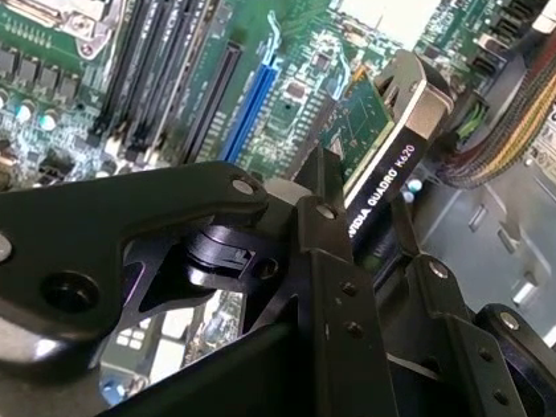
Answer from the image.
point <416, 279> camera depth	116 mm
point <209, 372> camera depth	72 mm
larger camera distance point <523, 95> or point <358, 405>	point <523, 95>
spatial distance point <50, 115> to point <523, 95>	239 mm
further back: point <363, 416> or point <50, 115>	point <50, 115>
